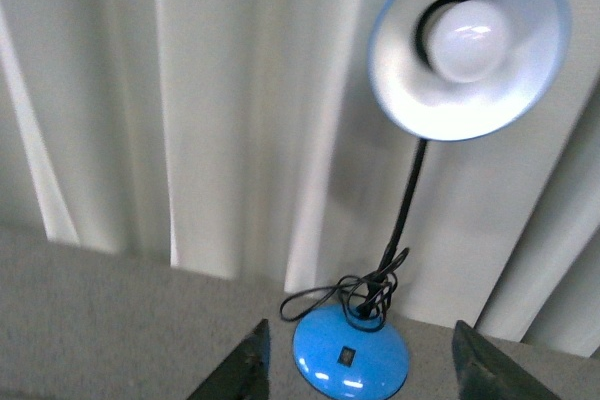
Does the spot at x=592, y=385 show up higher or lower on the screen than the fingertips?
Lower.
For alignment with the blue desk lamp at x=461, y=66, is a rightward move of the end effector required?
Yes.
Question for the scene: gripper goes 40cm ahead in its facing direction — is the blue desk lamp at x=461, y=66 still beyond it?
No.
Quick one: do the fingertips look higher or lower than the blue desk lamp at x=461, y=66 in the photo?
Lower.
